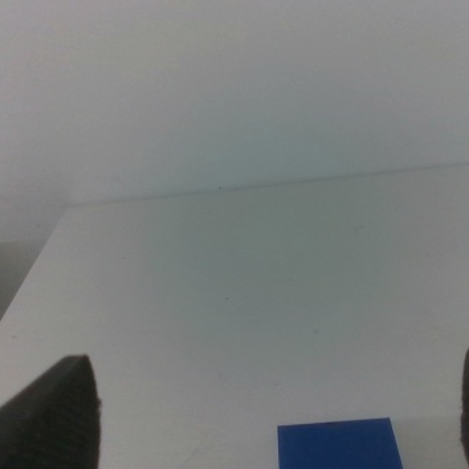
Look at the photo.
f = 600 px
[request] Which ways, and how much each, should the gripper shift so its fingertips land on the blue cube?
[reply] 28 mm to the right; 102 mm down; 106 mm forward.
